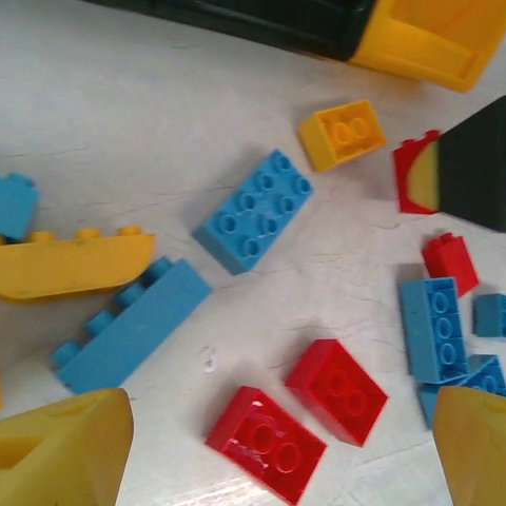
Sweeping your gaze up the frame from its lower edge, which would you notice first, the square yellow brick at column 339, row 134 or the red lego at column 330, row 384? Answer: the red lego
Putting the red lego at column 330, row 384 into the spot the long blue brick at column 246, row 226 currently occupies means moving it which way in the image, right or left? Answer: left
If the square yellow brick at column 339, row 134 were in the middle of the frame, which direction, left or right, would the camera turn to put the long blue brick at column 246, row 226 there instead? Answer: left
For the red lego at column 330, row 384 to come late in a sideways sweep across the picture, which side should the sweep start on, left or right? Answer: left
